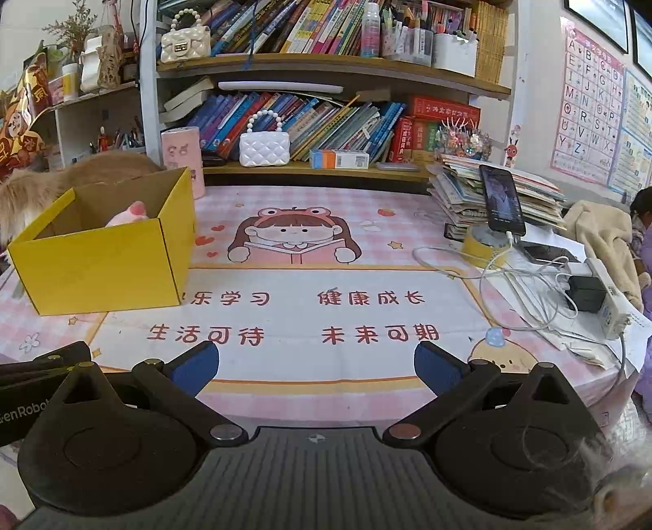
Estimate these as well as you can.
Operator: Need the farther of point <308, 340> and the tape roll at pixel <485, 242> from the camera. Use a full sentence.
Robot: Between point <308, 340> and the tape roll at pixel <485, 242>, the more distant from the lens is the tape roll at pixel <485, 242>.
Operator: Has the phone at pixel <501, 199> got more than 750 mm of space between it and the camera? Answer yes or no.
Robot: No.
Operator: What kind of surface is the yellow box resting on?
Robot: A desk with a pink and white printed mat
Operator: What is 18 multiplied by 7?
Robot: 126
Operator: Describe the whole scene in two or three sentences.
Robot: A black gripper reaches toward a desk covered by a pink and white mat with a cartoon girl and Chinese text. An open yellow box sits on the left, while a phone, cables and stacked papers crowd the right. Shelves full of books and two small white handbags stand behind the desk.
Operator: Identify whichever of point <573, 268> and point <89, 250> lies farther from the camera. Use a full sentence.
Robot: Given point <573, 268> and point <89, 250>, the farther one from the lens is point <573, 268>.
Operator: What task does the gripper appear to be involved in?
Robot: It seems to be putting items into or taking them out of an open box on the desk.
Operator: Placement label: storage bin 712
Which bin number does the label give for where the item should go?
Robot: Bin 712
